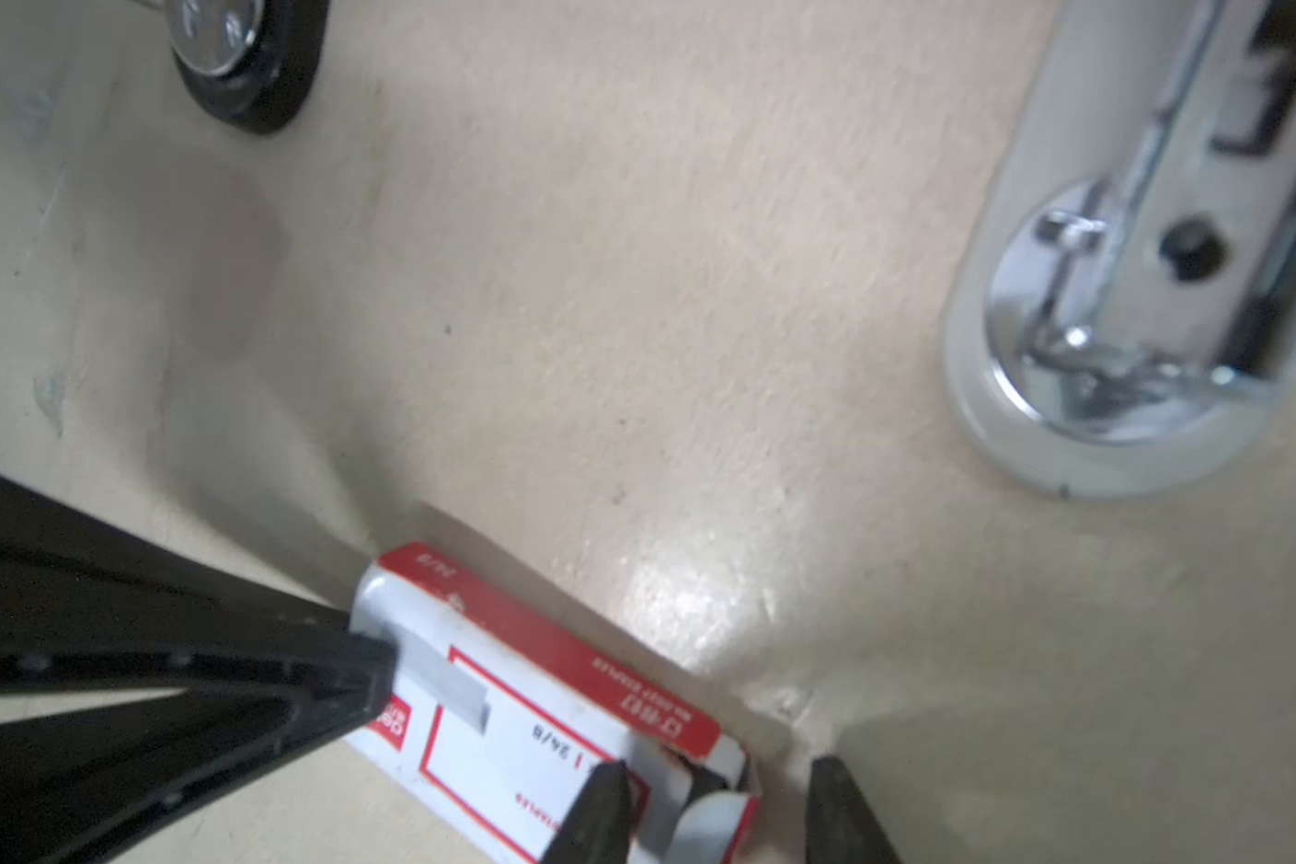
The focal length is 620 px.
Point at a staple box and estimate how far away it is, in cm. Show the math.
Position in the image: (534, 717)
Opposite edges: (469, 841), (620, 662)
Size in the image = √((620 − 469)² + (841 − 662)²) = 234 px
Physical size ≈ 4.3 cm
Depth = focal length × physical size / size in the image = 620 × 4.3 / 234 = 11.4 cm
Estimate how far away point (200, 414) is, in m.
0.147
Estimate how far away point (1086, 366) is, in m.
0.071
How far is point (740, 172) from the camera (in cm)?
9.3
